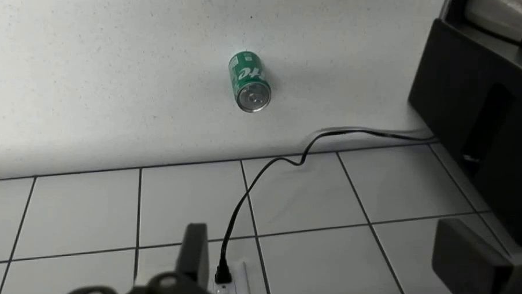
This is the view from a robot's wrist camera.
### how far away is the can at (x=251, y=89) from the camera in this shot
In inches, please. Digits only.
25.0

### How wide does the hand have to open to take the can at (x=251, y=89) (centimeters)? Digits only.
5.4

